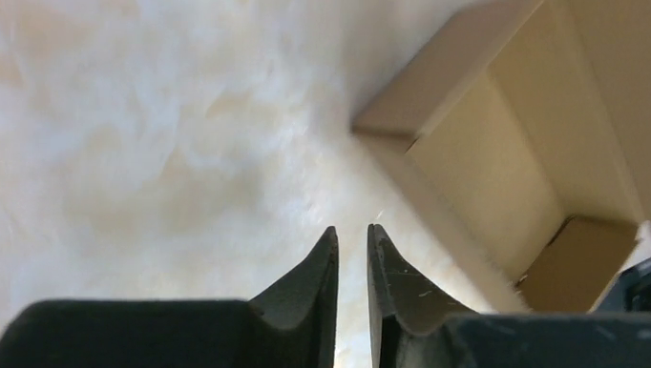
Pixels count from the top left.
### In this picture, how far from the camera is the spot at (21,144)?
0.147 m

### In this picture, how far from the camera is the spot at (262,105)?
0.180 m

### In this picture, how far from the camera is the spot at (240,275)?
0.191 m

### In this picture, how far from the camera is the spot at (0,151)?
0.145 m

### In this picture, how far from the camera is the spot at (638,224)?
0.244 m

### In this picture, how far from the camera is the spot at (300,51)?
0.182 m

